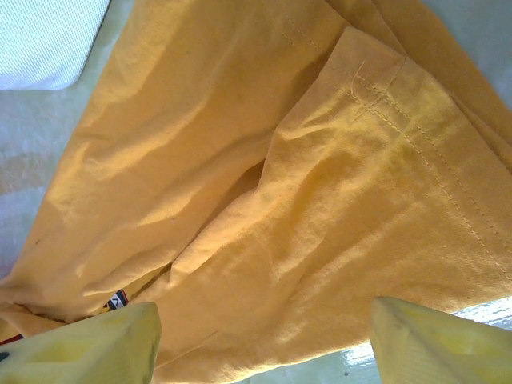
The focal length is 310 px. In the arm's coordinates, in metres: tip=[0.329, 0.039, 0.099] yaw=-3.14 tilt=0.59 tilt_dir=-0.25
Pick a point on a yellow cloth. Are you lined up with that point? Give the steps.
Yellow cloth: pixel (276, 166)
Spot straight below the gripper: (351, 221)
Offset right in the picture ≈ -0.031 m
Offset up in the picture ≈ 0.031 m
Picture right, in the arm's axes = (cos(yaw), sin(yaw)) = (cos(-3.14), sin(-3.14)) = (-1.000, -0.002)
Picture up, in the arm's axes = (-sin(yaw), cos(yaw)) = (0.002, -1.000)
Move = offset right × picture right + offset up × picture up = -0.031 × (-1.000, -0.002) + 0.031 × (0.002, -1.000) = (0.031, -0.031) m
Target = tip + move = (0.329, 0.039) + (0.031, -0.031) = (0.360, 0.008) m
Distance to move = √(0.031² + (-0.031)²) = 0.044 m
Lined up (within 0.02 m)? 0.044 ≥ 0.02, so no
